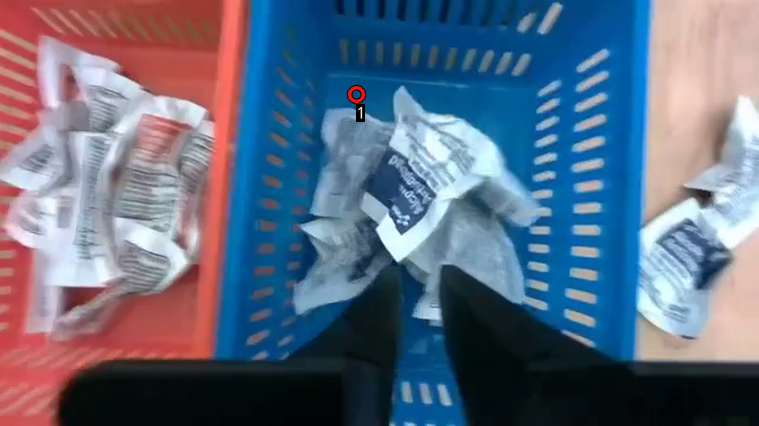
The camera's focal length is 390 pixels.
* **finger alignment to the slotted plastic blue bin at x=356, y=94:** 2cm to the left; 5cm up
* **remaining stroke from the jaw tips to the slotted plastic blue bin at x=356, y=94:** 7cm
